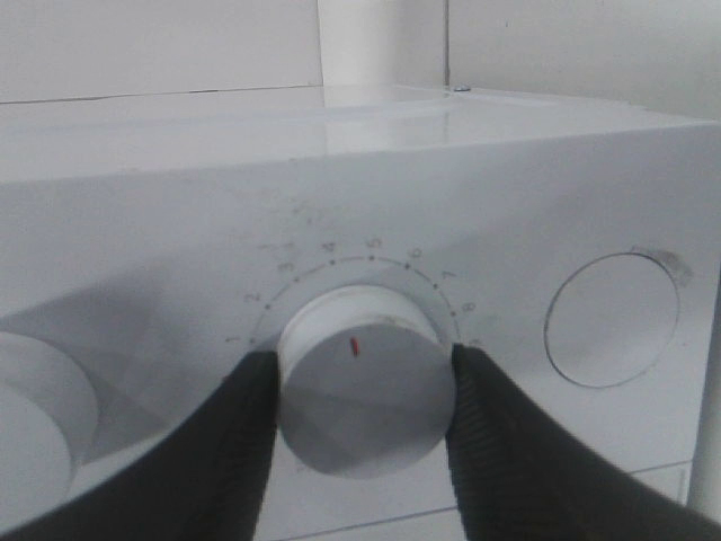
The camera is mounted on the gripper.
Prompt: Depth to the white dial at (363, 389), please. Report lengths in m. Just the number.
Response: 0.110

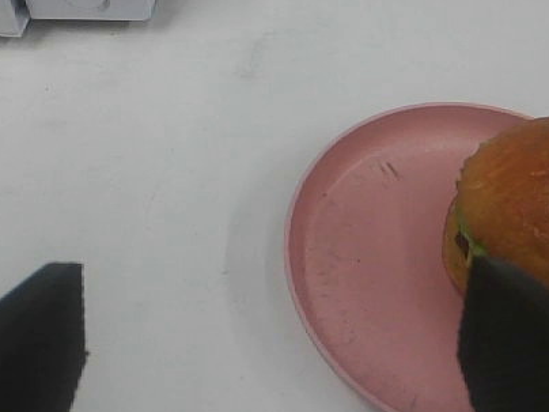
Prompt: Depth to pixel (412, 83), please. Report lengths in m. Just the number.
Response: 0.491

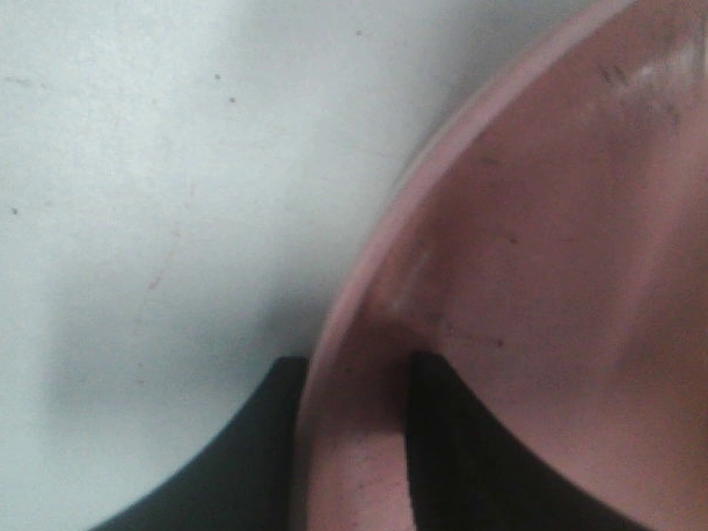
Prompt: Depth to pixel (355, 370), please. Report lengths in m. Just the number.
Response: 0.113

